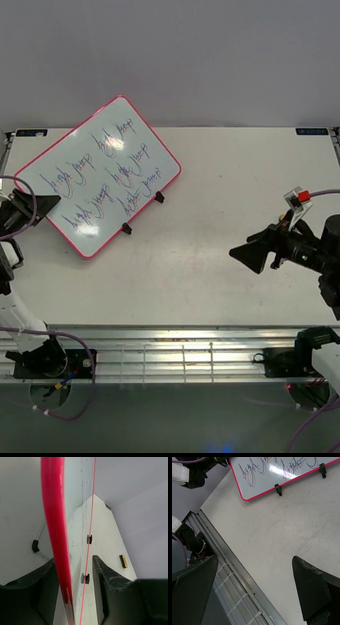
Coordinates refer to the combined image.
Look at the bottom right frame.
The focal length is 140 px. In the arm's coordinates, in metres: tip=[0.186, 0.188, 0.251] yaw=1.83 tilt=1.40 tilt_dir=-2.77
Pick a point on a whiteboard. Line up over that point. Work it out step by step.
Whiteboard: pixel (288, 467)
Spot straight below the gripper: (307, 589)
Offset right in the picture ≈ 0.010 m (measured parallel to the ground, though from here the point appears left of the landing spot)
Offset up in the picture ≈ 0.369 m
Picture right, in the arm's axes = (cos(yaw), sin(yaw)) = (cos(1.83), sin(1.83)) = (-0.256, 0.967)
Picture up, in the arm's axes = (-sin(yaw), cos(yaw)) = (-0.967, -0.256)
Move = offset right × picture right + offset up × picture up = 0.010 × (-0.256, 0.967) + 0.369 × (-0.967, -0.256) = (-0.359, -0.085) m
New position = tip + move = (0.186, 0.188) + (-0.359, -0.085) = (-0.173, 0.103) m
Length of the move = √((-0.359)² + (-0.085)²) = 0.369 m
Lined up to begin with (within 0.02 m)? 0.369 ≥ 0.02, so no
